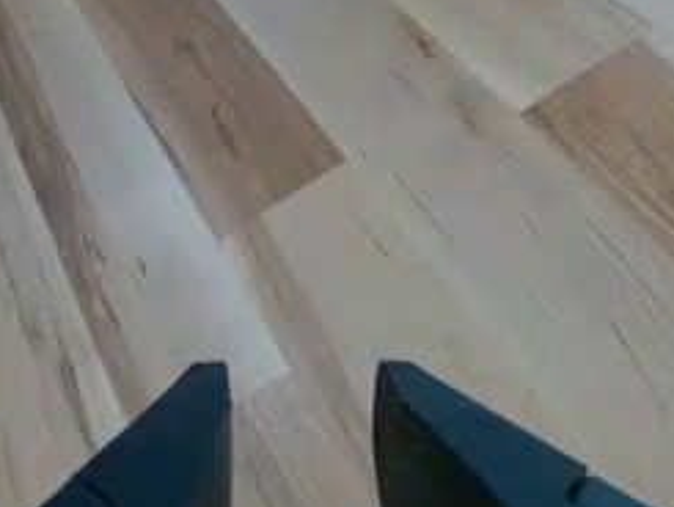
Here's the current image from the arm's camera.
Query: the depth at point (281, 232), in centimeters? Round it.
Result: 25 centimeters
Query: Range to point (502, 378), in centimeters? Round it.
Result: 21 centimeters
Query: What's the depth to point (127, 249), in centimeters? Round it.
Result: 26 centimeters
